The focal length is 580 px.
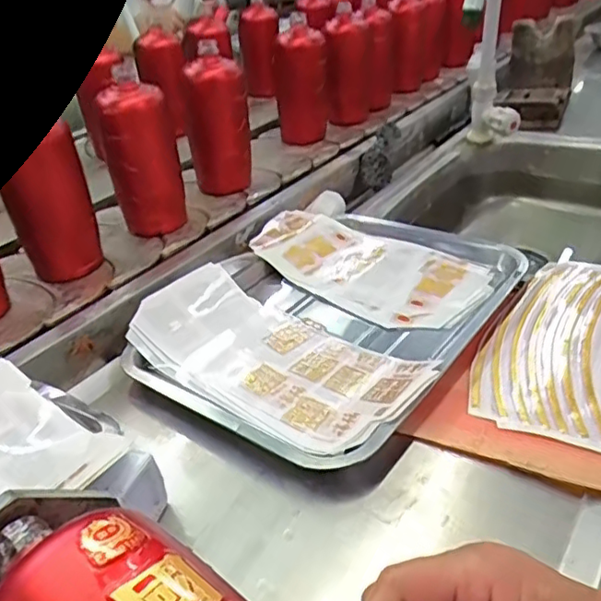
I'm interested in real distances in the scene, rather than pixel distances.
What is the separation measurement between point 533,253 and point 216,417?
0.560 meters

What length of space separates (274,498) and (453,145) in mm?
785

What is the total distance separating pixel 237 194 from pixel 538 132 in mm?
553

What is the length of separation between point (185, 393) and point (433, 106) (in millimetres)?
818

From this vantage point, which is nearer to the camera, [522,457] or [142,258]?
[522,457]

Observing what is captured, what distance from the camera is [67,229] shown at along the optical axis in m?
0.619

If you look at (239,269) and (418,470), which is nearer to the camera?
(418,470)

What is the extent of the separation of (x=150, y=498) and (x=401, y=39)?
0.990m

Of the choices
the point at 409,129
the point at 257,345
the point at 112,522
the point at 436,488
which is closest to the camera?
the point at 112,522

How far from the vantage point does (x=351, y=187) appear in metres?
0.876

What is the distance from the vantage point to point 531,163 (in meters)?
1.009

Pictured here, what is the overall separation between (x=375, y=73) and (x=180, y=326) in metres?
0.730

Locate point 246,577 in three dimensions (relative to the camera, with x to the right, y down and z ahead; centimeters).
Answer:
(-3.3, 16.8, 35.5)

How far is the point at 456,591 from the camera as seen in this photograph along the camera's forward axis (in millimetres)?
221

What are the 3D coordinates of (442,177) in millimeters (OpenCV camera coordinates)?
(250, -216, 1026)

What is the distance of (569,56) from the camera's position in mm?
1152

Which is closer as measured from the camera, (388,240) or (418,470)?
(418,470)

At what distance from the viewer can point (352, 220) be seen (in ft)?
2.353

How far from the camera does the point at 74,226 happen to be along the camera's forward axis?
623 mm

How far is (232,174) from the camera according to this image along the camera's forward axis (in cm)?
80.5

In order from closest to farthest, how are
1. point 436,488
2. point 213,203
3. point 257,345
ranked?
1. point 436,488
2. point 257,345
3. point 213,203

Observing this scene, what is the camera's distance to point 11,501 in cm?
25.2

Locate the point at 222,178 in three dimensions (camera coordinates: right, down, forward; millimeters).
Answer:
(-108, -170, 812)
